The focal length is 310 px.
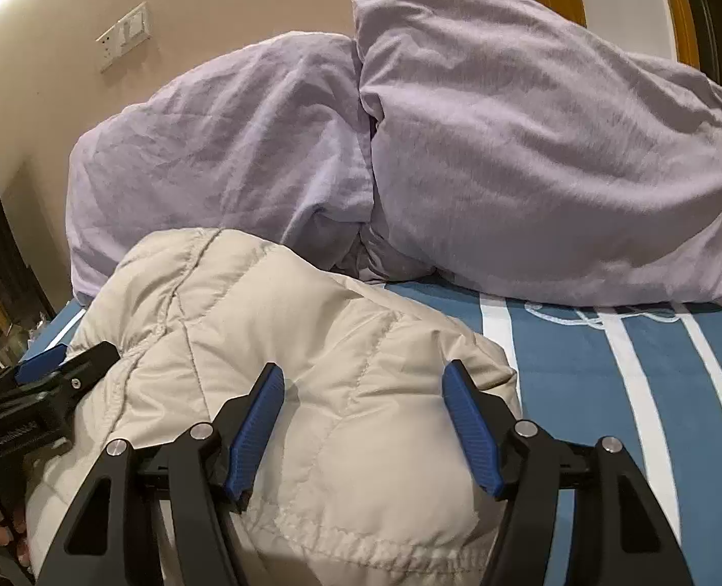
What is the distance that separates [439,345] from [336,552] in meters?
0.09

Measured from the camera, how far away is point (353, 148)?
30.1 centimetres

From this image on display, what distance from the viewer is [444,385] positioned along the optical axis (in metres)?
0.11

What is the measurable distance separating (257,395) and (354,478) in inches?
1.57

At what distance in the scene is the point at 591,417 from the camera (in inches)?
6.90

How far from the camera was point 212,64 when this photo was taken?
11.08 inches

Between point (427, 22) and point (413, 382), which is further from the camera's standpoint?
point (427, 22)

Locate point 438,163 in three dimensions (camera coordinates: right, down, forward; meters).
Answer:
(0.067, -0.112, 0.249)

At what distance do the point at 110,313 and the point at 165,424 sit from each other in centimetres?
10.3

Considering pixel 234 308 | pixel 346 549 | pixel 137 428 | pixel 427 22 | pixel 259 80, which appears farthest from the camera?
pixel 259 80

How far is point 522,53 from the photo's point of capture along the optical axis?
186mm

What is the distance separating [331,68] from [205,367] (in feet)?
1.04

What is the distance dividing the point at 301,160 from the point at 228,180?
86 mm

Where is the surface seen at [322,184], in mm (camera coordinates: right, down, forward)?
(-39, -108, 298)

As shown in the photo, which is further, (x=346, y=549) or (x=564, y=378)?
(x=564, y=378)

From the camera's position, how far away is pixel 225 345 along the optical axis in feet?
0.41

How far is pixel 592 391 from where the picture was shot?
0.634ft

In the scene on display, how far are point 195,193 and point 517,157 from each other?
33.7 centimetres

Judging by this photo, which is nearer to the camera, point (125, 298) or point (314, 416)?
point (314, 416)

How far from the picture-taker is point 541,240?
24.2 centimetres

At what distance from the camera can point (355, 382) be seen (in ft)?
0.37

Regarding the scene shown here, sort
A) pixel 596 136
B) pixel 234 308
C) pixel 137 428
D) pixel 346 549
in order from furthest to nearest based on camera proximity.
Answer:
pixel 596 136 → pixel 234 308 → pixel 137 428 → pixel 346 549

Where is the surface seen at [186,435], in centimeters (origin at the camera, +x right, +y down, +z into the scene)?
(-4.6, 3.8, 6.8)
